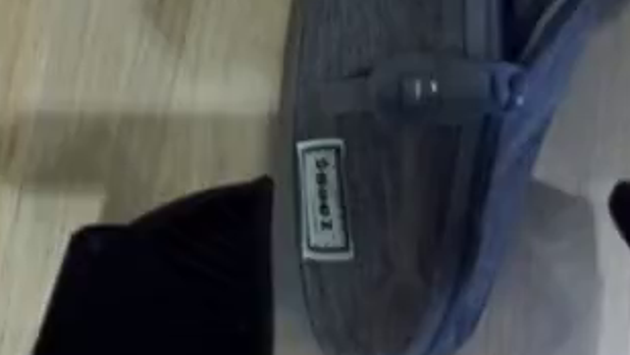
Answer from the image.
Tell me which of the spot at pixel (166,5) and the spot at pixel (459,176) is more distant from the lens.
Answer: That would be the spot at pixel (166,5).
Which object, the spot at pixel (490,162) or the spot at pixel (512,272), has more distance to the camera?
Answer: The spot at pixel (512,272), I'd say.
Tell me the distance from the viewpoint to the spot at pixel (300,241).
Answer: Somewhere near 23.5 cm.
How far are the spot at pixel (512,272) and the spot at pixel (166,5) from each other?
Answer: Roughly 16.1 cm.
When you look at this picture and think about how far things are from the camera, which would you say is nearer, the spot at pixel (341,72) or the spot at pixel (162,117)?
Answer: That would be the spot at pixel (341,72).
